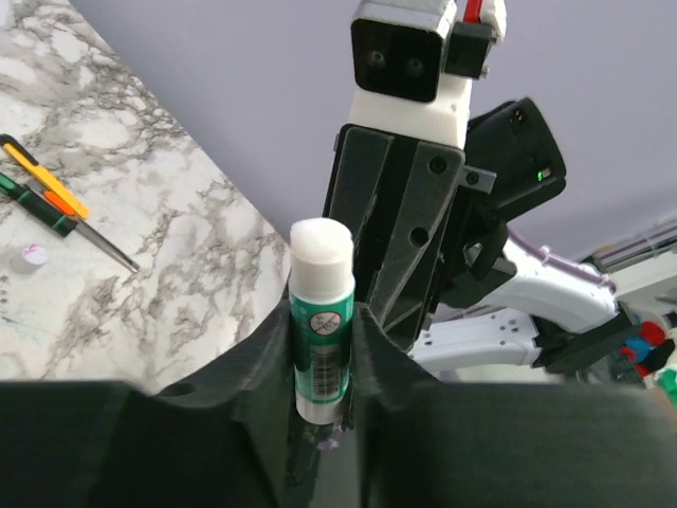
> What is the distance between the camera and the small white cap @ (35,254), in inches? Round it. Leave out the unit.
14
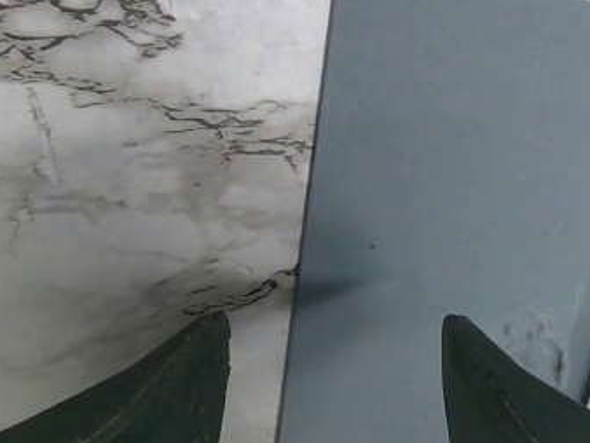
> What is the distance between the camera and the envelope @ (498,168), in inches? Round it. Leave out the unit.
7
